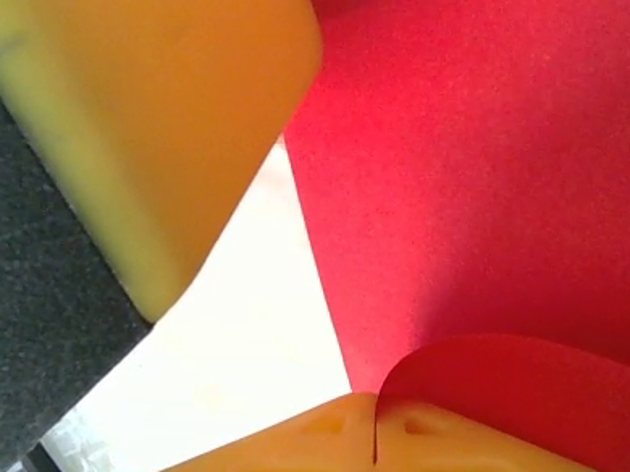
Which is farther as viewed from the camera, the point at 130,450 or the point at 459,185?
the point at 130,450

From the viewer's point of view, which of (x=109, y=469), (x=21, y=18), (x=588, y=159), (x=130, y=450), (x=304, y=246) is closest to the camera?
(x=21, y=18)

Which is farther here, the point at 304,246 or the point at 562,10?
the point at 304,246

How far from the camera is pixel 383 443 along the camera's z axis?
75mm

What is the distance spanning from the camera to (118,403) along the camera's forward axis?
0.773 feet

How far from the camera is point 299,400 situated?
0.429 ft

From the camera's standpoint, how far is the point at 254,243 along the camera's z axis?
4.77 inches

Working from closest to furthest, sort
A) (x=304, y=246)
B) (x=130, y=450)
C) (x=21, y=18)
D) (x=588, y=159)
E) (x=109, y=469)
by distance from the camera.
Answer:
1. (x=21, y=18)
2. (x=588, y=159)
3. (x=304, y=246)
4. (x=130, y=450)
5. (x=109, y=469)

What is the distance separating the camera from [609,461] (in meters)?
0.070

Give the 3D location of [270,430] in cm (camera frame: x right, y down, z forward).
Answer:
(-0.5, 2.3, 8.0)

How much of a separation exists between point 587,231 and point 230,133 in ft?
0.135

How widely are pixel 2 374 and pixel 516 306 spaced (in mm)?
58

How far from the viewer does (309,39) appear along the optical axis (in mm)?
76

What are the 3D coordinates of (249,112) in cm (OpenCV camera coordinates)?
(-0.6, -1.2, 6.4)

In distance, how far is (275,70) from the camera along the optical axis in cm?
6.9

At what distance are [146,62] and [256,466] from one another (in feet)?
0.148

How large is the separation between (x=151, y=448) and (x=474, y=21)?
0.198 metres

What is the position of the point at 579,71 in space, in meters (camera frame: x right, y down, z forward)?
(0.028, -0.017, 0.063)

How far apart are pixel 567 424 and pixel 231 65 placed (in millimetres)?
55

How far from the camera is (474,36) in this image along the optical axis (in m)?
0.071

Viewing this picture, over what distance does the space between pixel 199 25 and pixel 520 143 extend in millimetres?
38

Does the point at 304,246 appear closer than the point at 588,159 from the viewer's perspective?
No

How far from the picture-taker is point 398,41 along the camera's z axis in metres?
0.079
